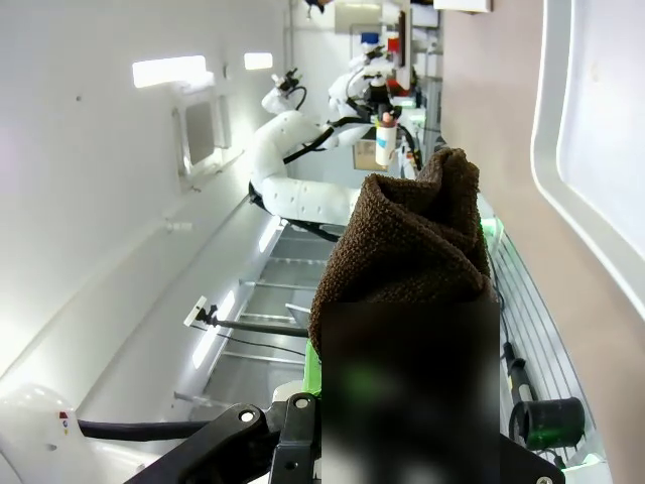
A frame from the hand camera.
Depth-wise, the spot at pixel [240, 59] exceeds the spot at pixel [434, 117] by 1.49 m.
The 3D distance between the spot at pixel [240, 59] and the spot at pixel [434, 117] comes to 2.52 m.
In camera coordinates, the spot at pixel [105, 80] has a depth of 1.79 m.
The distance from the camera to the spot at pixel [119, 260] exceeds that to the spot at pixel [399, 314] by 2.03 m.
